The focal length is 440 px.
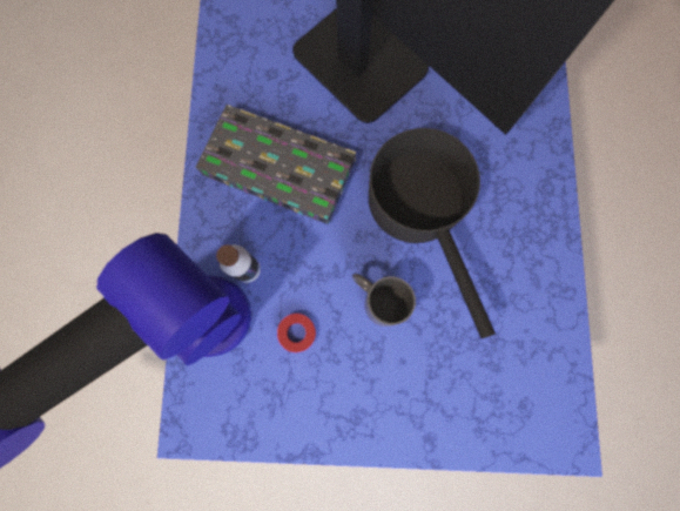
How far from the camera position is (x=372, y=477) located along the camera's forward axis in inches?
53.47

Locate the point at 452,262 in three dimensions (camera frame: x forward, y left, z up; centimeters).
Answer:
(65.5, -16.5, -1.0)

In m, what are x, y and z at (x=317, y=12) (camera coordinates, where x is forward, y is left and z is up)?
(0.849, 0.043, 0.472)

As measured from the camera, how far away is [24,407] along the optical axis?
0.514 metres

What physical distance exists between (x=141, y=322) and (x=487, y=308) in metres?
0.535

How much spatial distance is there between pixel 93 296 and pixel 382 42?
48.67 inches

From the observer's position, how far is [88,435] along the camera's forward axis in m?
1.387

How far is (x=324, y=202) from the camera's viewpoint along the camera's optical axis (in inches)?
29.02

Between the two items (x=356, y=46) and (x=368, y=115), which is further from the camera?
(x=368, y=115)

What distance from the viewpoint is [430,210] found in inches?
30.34

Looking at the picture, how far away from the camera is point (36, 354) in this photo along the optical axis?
50.9 centimetres

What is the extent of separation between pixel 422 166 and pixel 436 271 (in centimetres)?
18.9

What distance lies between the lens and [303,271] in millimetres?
758

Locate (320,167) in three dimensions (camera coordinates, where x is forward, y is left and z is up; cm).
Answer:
(74.8, 3.4, 15.0)

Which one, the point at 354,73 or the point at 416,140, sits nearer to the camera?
the point at 416,140

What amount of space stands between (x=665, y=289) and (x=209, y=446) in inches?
57.69

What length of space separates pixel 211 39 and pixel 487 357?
0.769 meters

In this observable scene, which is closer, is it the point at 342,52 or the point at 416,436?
the point at 416,436

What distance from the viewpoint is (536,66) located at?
50.4 cm

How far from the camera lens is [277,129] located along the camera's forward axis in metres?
0.762

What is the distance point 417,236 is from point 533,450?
1.239ft
